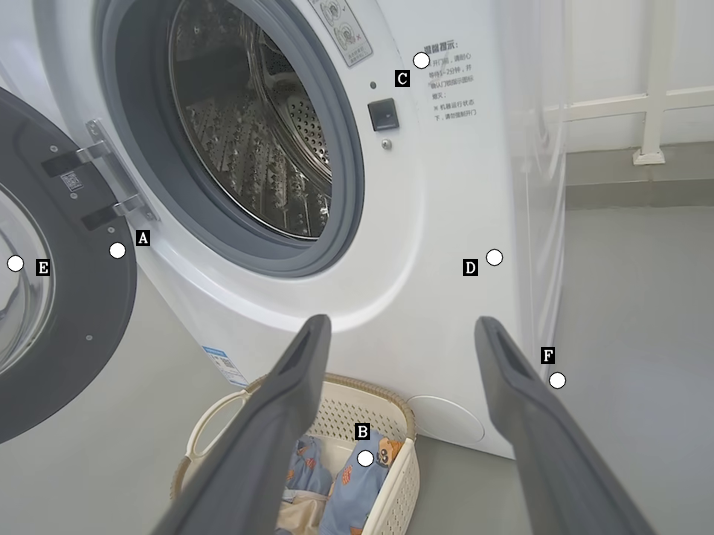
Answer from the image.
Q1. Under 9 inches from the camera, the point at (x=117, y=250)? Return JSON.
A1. {"estimate": false}

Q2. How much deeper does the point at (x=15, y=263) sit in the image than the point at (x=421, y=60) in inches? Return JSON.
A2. {"estimate_in": 8.5}

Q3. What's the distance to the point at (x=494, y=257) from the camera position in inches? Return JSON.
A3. {"estimate_in": 11.7}

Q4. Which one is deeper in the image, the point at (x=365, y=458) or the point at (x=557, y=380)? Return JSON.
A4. {"estimate": "point at (x=557, y=380)"}

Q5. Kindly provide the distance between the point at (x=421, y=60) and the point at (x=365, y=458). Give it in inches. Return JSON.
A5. {"estimate_in": 16.6}

